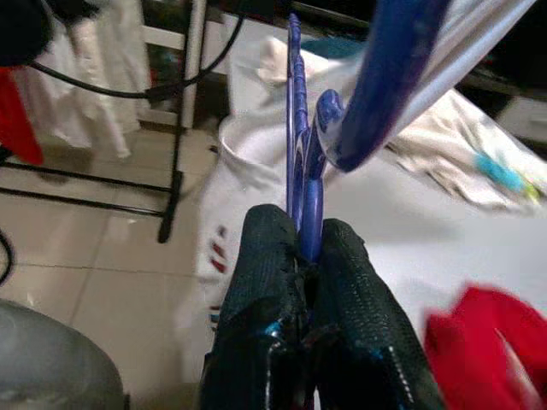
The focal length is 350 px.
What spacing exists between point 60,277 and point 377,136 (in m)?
1.11

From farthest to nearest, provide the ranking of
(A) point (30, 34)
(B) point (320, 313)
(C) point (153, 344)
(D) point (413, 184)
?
1. (C) point (153, 344)
2. (D) point (413, 184)
3. (A) point (30, 34)
4. (B) point (320, 313)

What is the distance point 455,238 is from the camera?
1.354ft

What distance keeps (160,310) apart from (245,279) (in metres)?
0.97

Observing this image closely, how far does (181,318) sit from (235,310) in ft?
3.13

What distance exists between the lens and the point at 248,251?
0.242ft

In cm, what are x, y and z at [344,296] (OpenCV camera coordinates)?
(1.3, 1.7, 6.2)

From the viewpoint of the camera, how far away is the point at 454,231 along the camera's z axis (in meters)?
0.42

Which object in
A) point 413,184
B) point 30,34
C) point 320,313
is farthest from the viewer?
point 413,184

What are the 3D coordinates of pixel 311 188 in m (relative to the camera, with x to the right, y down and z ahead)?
(0.009, -0.003, 0.083)

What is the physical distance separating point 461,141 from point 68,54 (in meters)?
0.85

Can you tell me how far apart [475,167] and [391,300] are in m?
0.54

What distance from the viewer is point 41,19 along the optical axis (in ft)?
0.71

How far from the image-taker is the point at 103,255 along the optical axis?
104.1 centimetres

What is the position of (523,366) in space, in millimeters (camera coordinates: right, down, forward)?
(172, 113, 236)

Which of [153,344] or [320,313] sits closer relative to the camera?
[320,313]

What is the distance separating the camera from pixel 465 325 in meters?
0.24

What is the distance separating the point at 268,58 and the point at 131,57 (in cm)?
53.3

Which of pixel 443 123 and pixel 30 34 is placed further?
pixel 443 123

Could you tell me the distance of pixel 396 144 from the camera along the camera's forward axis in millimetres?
565

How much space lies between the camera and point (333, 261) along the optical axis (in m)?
0.07

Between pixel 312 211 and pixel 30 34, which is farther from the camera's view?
pixel 30 34

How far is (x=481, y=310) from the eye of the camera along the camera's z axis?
10.37 inches
